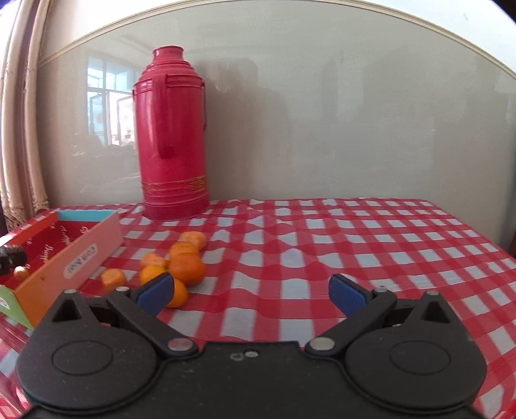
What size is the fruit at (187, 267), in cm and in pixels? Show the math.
Physical size ≈ 3.5 cm
Edges: (187, 253), (187, 285)
Apparent size = 285 − 253 = 32 px
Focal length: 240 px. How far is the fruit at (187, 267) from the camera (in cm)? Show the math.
Depth = focal length × physical size / apparent size = 240 × 3.5 / 32 = 26.2 cm
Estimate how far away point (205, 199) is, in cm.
49.7
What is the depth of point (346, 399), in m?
0.036
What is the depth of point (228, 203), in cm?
53.1
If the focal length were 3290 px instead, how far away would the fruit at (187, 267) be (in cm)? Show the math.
Depth = focal length × physical size / apparent size = 3290 × 3.5 / 32 = 359.8 cm
